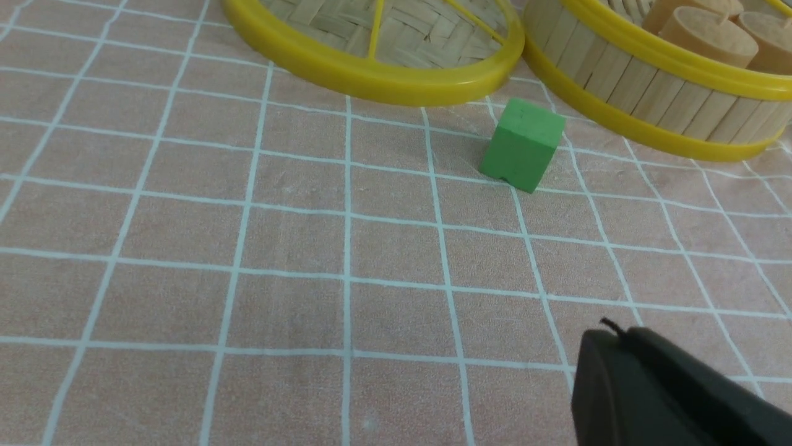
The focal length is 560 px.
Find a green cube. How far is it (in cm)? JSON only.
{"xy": [526, 138], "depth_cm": 30.4}
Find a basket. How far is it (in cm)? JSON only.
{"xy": [702, 109], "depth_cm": 36.7}
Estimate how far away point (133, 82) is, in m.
0.314
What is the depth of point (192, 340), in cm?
21.8
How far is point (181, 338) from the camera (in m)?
0.217
